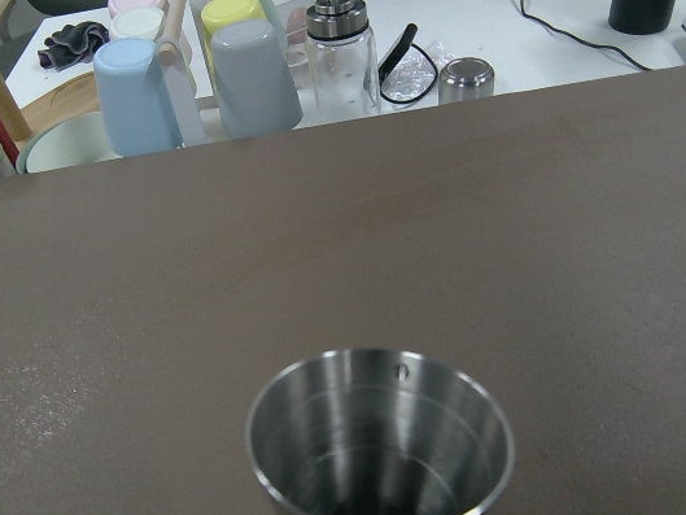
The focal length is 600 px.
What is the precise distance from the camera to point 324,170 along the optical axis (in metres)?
0.444

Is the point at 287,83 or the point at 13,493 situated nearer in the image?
the point at 13,493

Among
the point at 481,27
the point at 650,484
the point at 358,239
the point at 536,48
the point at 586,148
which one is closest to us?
the point at 650,484

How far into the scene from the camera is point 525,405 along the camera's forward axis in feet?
0.944

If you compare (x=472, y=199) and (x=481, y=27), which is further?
(x=481, y=27)

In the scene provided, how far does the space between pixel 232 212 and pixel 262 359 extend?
0.135 meters

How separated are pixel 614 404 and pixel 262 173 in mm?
282

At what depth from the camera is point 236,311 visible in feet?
1.150

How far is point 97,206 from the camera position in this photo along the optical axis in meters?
0.442

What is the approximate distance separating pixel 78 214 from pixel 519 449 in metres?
0.342

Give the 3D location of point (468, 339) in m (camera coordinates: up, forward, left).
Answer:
(-0.043, 0.319, -0.066)

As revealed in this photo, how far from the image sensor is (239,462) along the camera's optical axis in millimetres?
280

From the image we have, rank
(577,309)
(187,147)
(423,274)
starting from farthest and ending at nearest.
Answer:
(187,147) → (423,274) → (577,309)

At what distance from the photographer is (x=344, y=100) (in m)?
0.527

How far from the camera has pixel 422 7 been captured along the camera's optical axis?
2.930 ft

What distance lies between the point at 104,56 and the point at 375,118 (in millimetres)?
227

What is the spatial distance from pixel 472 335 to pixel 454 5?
69.7cm

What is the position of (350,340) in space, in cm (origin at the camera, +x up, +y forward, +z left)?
(-4.5, 32.7, -0.4)

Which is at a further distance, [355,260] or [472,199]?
[472,199]

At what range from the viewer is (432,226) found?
0.387 m

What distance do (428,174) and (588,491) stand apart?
0.236 meters

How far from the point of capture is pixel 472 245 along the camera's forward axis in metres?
0.370

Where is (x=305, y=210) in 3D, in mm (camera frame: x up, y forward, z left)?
(32, 412, 26)
